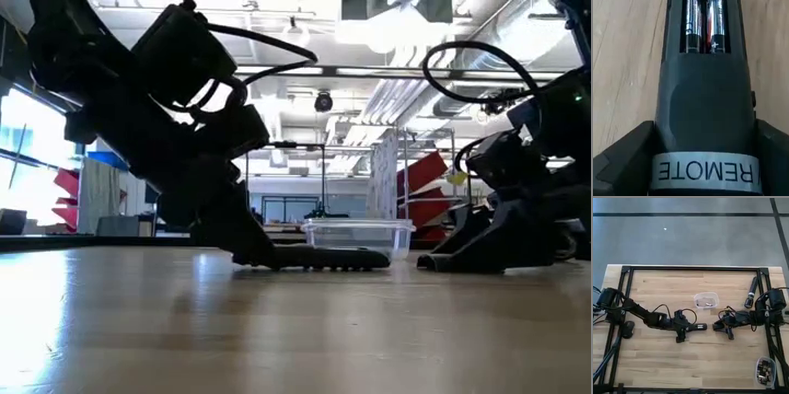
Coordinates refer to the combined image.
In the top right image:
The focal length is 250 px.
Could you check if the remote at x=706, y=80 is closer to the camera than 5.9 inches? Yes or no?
yes
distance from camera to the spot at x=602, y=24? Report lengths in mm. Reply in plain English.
From the viewpoint of this photo, the spot at x=602, y=24 is 148 millimeters away.
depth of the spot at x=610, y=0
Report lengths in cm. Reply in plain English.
Seen from the camera, the spot at x=610, y=0 lies at a depth of 15.7 centimeters.
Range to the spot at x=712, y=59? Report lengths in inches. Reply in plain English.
The camera is separated from the spot at x=712, y=59 by 4.4 inches.
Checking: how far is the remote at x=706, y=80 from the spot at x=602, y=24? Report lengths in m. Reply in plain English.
Straight-line distance, the remote at x=706, y=80 to the spot at x=602, y=24: 0.083 meters.
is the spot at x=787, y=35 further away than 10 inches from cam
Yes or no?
no
